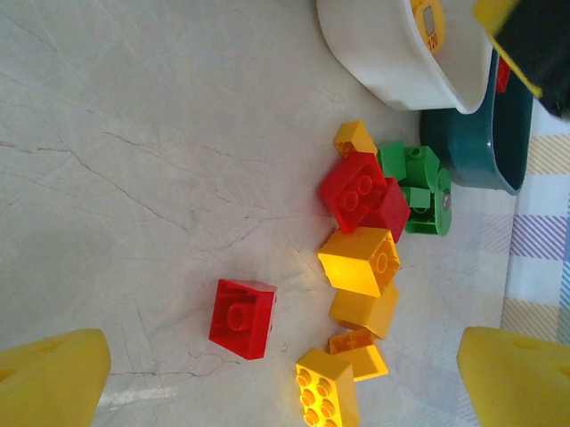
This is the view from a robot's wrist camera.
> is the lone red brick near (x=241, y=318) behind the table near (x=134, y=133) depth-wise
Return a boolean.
True
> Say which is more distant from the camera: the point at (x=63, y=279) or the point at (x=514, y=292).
The point at (x=514, y=292).
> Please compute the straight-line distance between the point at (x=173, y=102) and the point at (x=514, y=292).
Approximately 78.6cm.
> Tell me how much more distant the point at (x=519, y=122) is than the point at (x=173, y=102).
Approximately 25.2cm.
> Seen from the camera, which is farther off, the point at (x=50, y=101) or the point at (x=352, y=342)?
The point at (x=352, y=342).
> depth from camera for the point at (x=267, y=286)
Approximately 18.8cm.
